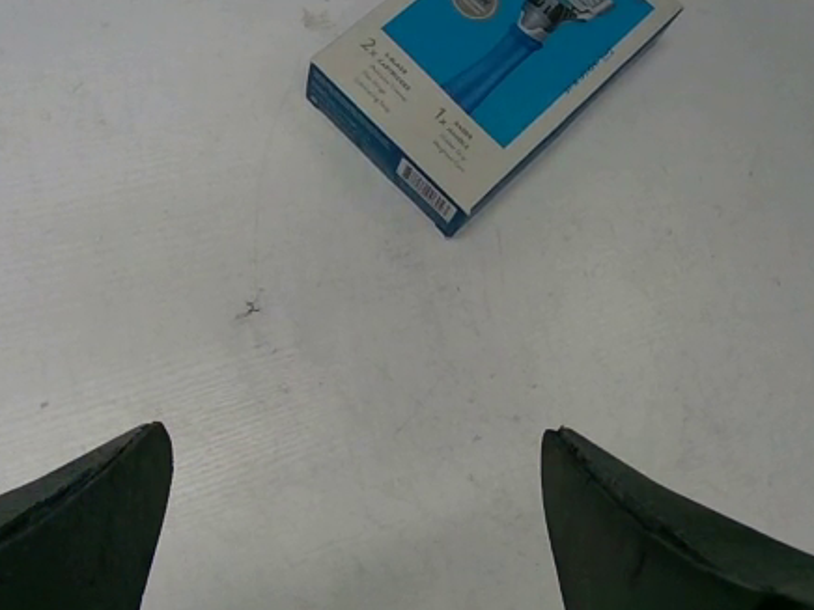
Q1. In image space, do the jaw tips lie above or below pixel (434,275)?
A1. Below

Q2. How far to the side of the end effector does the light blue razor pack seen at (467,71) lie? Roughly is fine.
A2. Right 4 centimeters

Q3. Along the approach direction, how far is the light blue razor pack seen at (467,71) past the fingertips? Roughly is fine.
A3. Around 27 centimeters

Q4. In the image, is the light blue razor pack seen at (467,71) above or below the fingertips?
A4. Above

